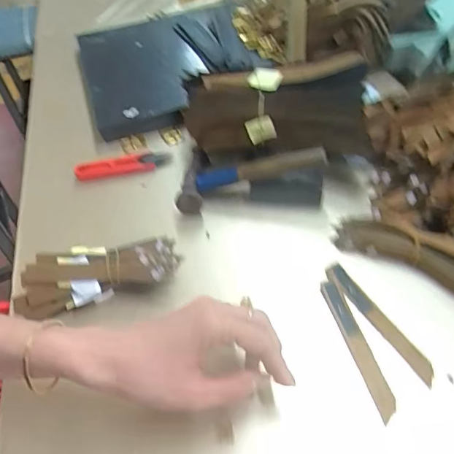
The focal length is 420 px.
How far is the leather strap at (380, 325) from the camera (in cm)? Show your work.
Edge pixels: (329, 266), (433, 378)
Physical size parallel to the image plane ≈ 13.1 cm
Size in pixels = √((433 − 329)² + (378 − 266)²) = 153 px
Depth = focal length × physical size / size in pixels = 420 × 13.1 / 153 = 36.0 cm
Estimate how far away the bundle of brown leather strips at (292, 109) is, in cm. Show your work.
Edge pixels: (182, 112), (362, 105)
Physical size parallel to the image plane ≈ 20.7 cm
Size in pixels = √((362 − 182)² + (112 − 105)²) = 180 px
Depth = focal length × physical size / size in pixels = 420 × 20.7 / 180 = 48.3 cm
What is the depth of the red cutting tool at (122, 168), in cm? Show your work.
Edge pixels: (74, 173), (171, 158)
Physical size parallel to the image plane ≈ 12.1 cm
Size in pixels = √((171 − 74)² + (173 − 158)²) = 98 px
Depth = focal length × physical size / size in pixels = 420 × 12.1 / 98 = 51.9 cm
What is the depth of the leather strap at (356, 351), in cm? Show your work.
Edge pixels: (327, 281), (392, 415)
Physical size parallel to the image plane ≈ 12.4 cm
Size in pixels = √((392 − 327)² + (415 − 281)²) = 149 px
Depth = focal length × physical size / size in pixels = 420 × 12.4 / 149 = 35.0 cm
